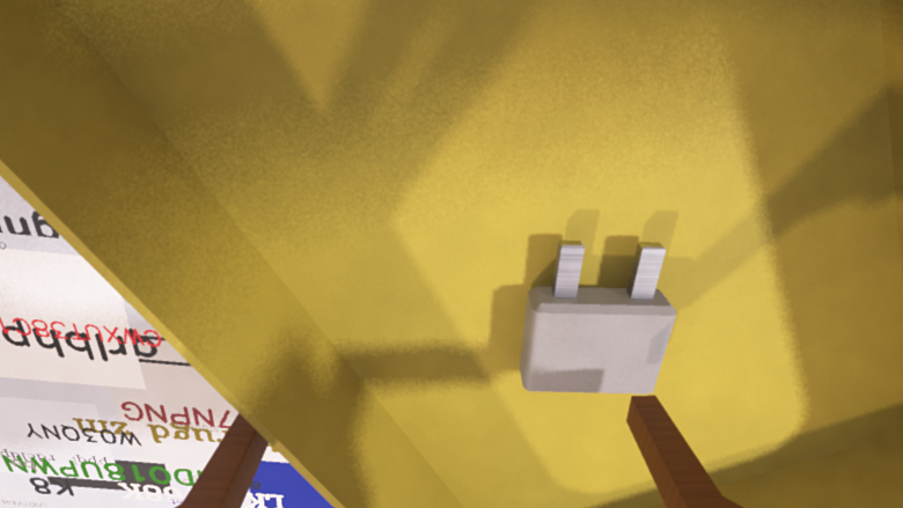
<question>Checking alignment with the plug at (596, 329): does the arm go left or right? Return JSON.</question>
<answer>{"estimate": "right"}</answer>
<question>Is the gripper more to the left than the point at (771, 83) is? Return JSON.</question>
<answer>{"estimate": true}</answer>
<question>From the fingertips, how would one move along the gripper's axes to arrive at the tray at (448, 191), in inches? Return JSON. Use signs: + is right and down and forward.</question>
<answer>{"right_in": 0.0, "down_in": -2.2, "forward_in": 1.0}</answer>
<question>Does the point at (323, 83) appear on the left or right relative to the tool tip? Return JSON.</question>
<answer>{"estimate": "left"}</answer>
<question>where's the point at (683, 198) from the tool tip, lateral vertical and depth
Report lengths in inches. Return JSON. Count right and down and forward as positive.</question>
<answer>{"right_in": 2.5, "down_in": -2.1, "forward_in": 0.9}</answer>
<question>Can you tell how far the point at (771, 83) is from the camera, in inches? Return JSON.</question>
<answer>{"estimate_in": 4.5}</answer>
<question>I need the approach-axis distance from the fingertips to the plug at (596, 329). Report lengths in inches. Return JSON.</question>
<answer>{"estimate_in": 0.5}</answer>
